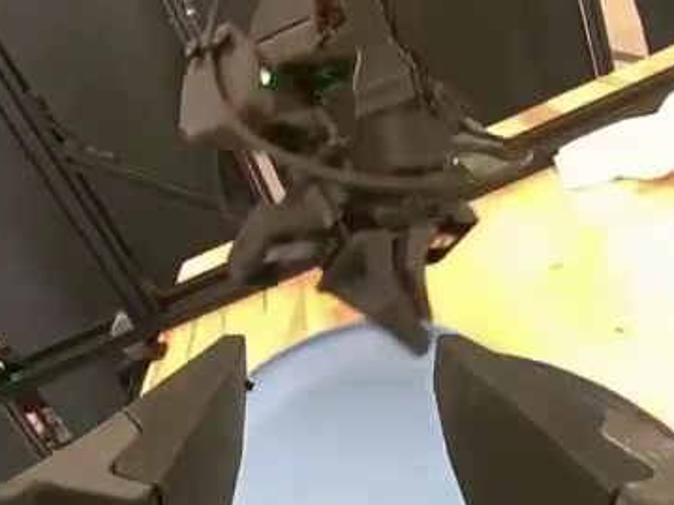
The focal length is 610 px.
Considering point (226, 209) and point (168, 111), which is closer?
point (226, 209)

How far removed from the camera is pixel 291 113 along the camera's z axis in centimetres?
39.2

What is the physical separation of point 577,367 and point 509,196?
10.67 inches

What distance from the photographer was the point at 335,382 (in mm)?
472

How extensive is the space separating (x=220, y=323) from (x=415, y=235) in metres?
0.321

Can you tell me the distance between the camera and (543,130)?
0.712m

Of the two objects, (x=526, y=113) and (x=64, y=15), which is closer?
(x=526, y=113)

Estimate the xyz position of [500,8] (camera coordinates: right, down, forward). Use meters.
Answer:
(0.374, -0.565, 1.442)

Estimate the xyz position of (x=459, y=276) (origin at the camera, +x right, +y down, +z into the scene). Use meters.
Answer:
(0.105, 0.021, 0.545)

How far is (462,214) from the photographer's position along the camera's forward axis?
0.443m

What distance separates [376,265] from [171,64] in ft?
3.746

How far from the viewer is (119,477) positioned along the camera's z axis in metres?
0.056

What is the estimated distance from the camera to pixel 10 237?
1392 millimetres

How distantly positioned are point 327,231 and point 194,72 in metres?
0.132

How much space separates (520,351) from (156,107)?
117.3 centimetres

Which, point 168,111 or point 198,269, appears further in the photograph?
point 168,111

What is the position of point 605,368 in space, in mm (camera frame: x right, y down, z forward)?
(164, 72, 392)

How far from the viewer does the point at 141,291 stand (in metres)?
0.677

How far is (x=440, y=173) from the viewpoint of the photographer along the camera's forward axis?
0.396 metres

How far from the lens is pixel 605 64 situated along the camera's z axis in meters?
1.526

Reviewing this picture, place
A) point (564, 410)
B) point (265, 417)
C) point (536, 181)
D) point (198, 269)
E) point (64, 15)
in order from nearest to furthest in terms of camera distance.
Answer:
point (564, 410) → point (265, 417) → point (536, 181) → point (198, 269) → point (64, 15)

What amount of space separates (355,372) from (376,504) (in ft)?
0.399

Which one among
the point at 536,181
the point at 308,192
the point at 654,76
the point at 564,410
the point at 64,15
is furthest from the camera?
the point at 64,15
